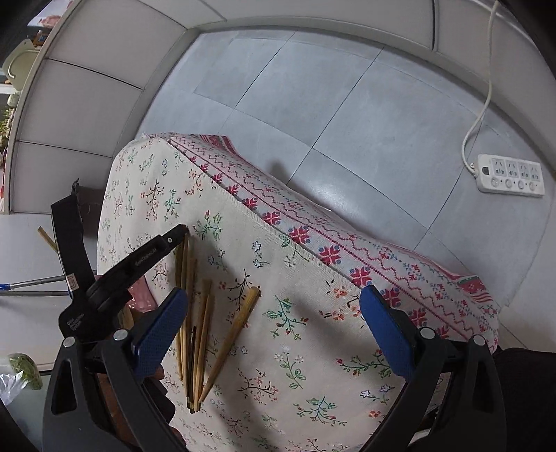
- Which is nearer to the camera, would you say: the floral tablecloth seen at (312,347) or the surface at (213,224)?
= floral tablecloth seen at (312,347)
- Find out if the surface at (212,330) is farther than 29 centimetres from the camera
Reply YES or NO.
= NO
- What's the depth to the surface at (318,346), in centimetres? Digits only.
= 15.8
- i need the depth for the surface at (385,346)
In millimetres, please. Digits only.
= 79
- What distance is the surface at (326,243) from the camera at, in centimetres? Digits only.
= 16.2
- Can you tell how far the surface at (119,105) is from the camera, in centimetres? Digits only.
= 73.1
